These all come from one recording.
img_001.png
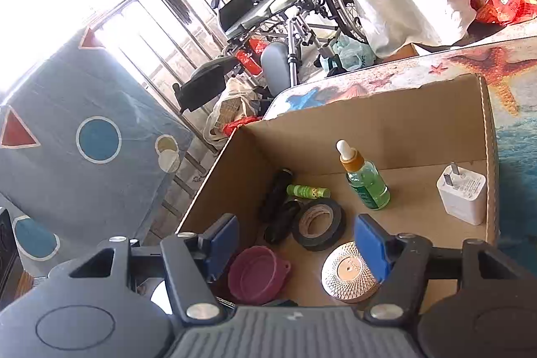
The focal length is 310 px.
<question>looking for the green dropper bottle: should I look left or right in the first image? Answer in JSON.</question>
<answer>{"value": "right"}</answer>
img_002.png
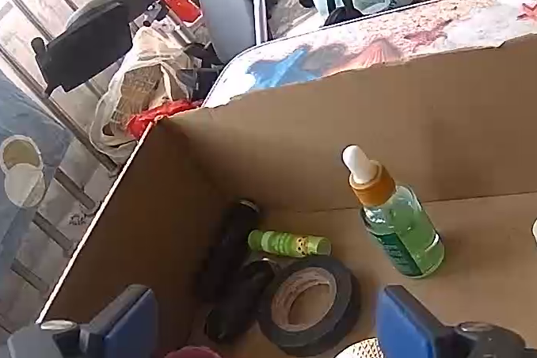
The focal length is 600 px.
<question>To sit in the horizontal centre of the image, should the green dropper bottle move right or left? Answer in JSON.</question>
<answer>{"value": "left"}</answer>
